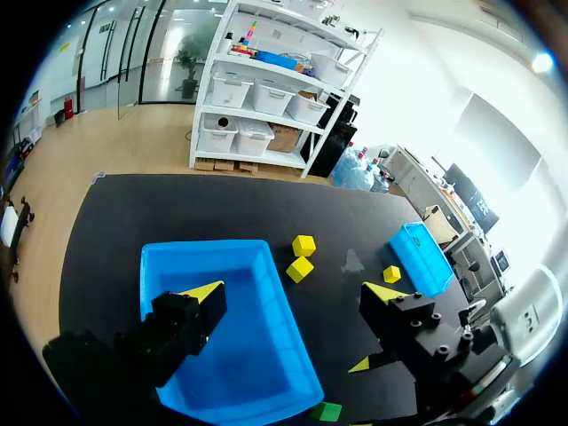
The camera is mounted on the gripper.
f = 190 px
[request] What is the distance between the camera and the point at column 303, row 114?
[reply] around 1.386 meters
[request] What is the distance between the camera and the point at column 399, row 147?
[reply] around 2.560 meters
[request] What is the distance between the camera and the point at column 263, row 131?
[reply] around 1.439 meters
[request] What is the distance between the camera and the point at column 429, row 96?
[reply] around 2.022 meters
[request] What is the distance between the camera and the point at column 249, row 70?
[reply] around 1.265 meters
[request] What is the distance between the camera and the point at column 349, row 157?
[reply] around 1.826 meters
